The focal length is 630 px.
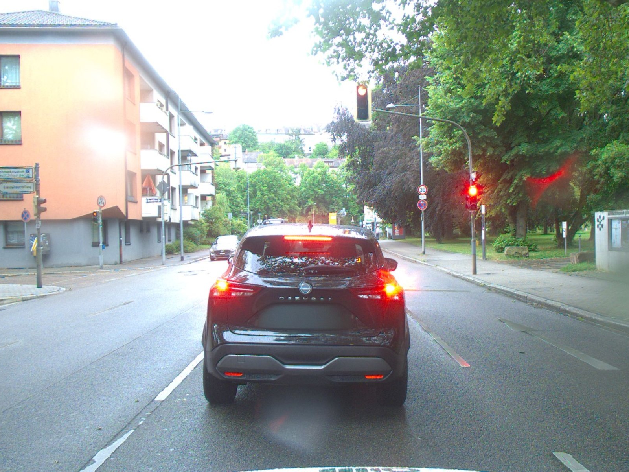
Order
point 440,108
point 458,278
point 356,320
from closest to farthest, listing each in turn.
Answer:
point 356,320 < point 458,278 < point 440,108

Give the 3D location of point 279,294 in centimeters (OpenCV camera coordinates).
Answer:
(-28, 45, 515)

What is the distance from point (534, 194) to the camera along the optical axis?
109 ft

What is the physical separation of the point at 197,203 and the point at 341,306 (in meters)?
60.6

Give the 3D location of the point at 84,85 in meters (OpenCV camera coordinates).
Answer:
(-12.02, -7.48, 33.64)

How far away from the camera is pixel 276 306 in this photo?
517 centimetres

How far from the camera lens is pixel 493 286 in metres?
18.8

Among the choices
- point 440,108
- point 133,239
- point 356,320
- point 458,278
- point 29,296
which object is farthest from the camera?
point 133,239

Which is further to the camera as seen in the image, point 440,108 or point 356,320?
point 440,108

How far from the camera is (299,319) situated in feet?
16.7

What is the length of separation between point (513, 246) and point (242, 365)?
87.0 feet

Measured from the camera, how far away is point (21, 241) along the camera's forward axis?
34.4 meters

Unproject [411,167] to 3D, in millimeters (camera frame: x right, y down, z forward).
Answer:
(6781, -4548, 43937)

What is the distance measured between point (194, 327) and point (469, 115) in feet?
79.8

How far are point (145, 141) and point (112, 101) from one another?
32.6 feet

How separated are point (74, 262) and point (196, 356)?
28.2 m

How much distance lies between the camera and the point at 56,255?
3388cm

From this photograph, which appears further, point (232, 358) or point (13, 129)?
point (13, 129)

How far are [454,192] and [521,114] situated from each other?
20498 millimetres

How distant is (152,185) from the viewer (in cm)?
3970

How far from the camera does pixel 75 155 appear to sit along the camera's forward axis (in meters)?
33.6

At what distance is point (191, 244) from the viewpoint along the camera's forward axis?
5195 cm

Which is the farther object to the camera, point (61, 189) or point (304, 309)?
point (61, 189)
